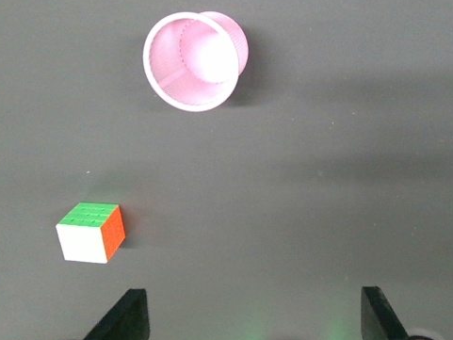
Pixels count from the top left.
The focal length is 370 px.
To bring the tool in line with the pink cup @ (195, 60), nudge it left.
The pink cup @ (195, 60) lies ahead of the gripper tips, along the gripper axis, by 0.28 m.
